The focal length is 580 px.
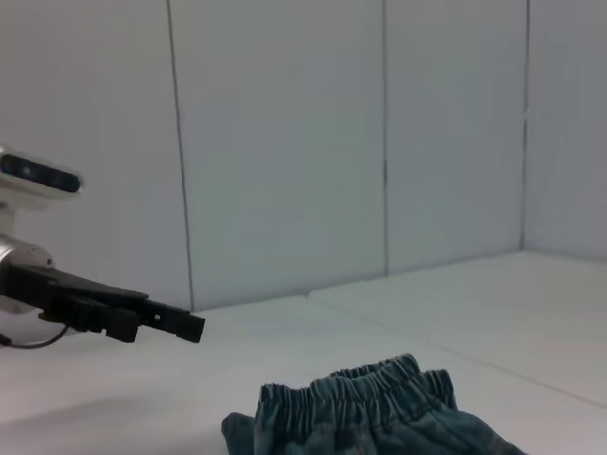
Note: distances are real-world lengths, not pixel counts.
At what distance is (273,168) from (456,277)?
396mm

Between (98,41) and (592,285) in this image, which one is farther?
(592,285)

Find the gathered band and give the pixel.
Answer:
(356, 389)

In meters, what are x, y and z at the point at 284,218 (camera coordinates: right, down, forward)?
(-0.031, -0.015, 0.938)

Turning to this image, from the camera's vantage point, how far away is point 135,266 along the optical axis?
2.765ft

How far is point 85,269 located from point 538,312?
64.1 centimetres

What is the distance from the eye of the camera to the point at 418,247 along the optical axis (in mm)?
1083

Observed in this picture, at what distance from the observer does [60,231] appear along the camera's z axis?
0.784 meters

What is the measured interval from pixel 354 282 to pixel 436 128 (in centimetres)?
31.5

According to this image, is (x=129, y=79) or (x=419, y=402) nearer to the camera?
(x=419, y=402)

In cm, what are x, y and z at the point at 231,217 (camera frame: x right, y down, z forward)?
(-11.2, -1.6, 89.4)

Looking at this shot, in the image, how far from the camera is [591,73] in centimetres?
106.0

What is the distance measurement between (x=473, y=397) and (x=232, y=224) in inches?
18.41

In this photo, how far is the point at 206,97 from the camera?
837 mm

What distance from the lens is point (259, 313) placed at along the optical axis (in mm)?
884

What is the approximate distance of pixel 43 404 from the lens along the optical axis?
60.0 centimetres

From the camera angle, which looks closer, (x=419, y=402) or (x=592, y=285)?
(x=419, y=402)

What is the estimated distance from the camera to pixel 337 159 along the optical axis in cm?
96.2
